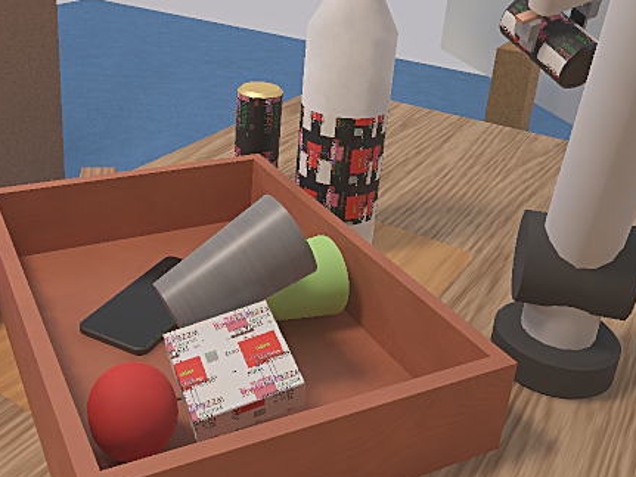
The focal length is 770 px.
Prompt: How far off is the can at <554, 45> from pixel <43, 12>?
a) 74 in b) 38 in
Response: a) 74 in

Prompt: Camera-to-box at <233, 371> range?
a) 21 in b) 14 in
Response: a) 21 in

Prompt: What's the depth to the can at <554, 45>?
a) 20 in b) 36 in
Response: b) 36 in

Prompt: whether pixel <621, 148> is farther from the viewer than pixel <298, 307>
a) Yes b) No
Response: b) No

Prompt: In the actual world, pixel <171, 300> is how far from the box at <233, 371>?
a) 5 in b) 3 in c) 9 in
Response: b) 3 in

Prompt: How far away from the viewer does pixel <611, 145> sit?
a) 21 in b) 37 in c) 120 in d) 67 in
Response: a) 21 in

